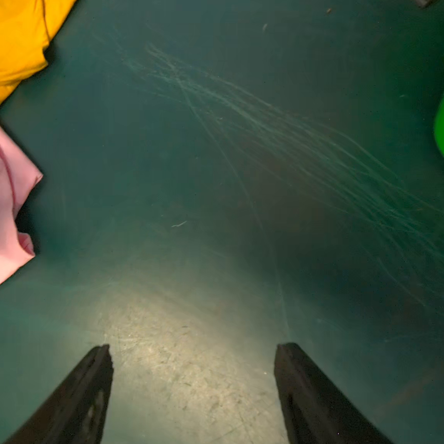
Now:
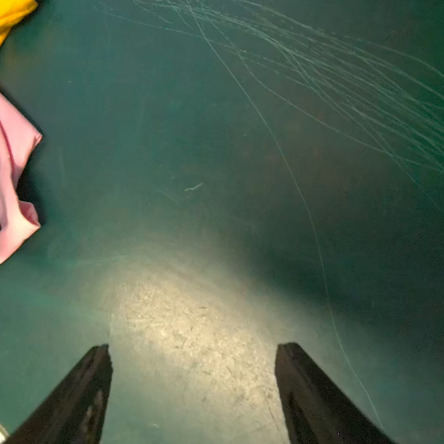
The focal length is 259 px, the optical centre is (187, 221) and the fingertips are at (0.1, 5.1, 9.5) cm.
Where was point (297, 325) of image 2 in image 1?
[261, 340]
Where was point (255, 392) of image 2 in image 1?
[228, 399]
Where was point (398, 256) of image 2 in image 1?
[335, 283]
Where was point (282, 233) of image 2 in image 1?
[250, 264]
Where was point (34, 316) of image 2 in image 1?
[28, 337]
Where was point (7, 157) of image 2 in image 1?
[9, 191]
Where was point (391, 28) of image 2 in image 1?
[327, 112]
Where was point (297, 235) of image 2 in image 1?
[262, 265]
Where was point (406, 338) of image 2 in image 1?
[343, 348]
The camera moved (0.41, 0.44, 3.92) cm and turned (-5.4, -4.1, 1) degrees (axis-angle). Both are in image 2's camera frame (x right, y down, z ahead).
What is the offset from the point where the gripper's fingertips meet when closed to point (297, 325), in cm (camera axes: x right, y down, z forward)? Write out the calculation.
Same point in image 1: (261, 340)
Lens distortion: small
Corrected for the turn = (261, 340) rotated by (5.4, 4.1, -1) degrees = (280, 313)
Parallax in x = 280 − 297 = -17 px
Pixels from centre = 280 − 187 = 93 px
Depth = (focal length × move right − pixels from centre × move ahead) ÷ parallax = (259 × 0.41 − 93 × 3.92) ÷ (-17) = (106.19 − 364.56) ÷ (-17) = -258.37 ÷ (-17) = 15.2 cm
Right of the camera ≈ 6.5 cm
Down from the camera ≈ 5.7 cm
From the fingertips = (right, down, depth) − fingertips = (6.5, 5.7, 15.2) − (0.1, 5.1, 9.5) = (6.4, 0.6, 5.7) cm
Between the fingers? no
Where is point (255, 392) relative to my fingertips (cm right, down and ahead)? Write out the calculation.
Same point in image 1: (228, 399)
Lens distortion: small
Corrected for the turn = (228, 399) rotated by (5.4, 4.1, -1) degrees = (247, 366)
Parallax in y = 366 − 392 = -26 px
Pixels from centre = 366 − 221 = 145 px
Depth = (focal length × move down − pixels from centre × move ahead) ÷ parallax = (259 × 0.44 − 145 × 3.92) ÷ (-26) = (113.96 − 568.4) ÷ (-26) = -454.44 ÷ (-26) = 17.5 cm
Right of the camera ≈ 4.6 cm
Down from the camera ≈ 10.8 cm
From the fingertips = (right, down, depth) − fingertips = (4.6, 10.8, 17.5) − (0.1, 5.1, 9.5) = (4.5, 5.7, 8.0) cm
Between the fingers? no
